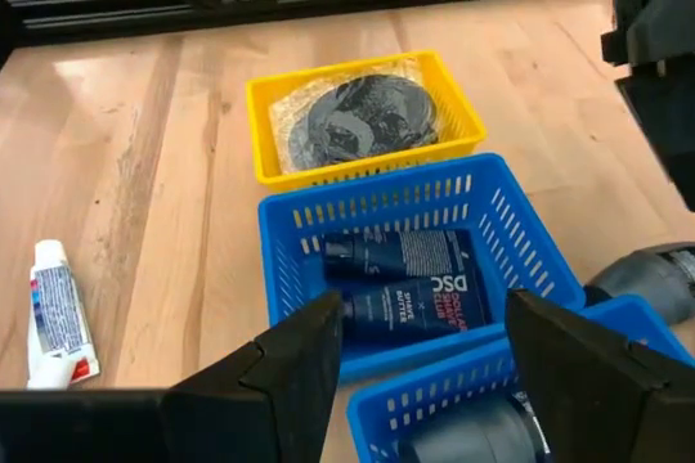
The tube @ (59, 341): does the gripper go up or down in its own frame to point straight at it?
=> Down.
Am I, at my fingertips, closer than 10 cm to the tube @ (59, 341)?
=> No.
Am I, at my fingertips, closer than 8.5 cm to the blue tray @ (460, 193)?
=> No.
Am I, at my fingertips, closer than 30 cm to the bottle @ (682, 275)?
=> Yes.
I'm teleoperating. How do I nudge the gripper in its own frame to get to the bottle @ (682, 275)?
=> Right 15.5 cm, then down 4.6 cm, then forward 11.0 cm.
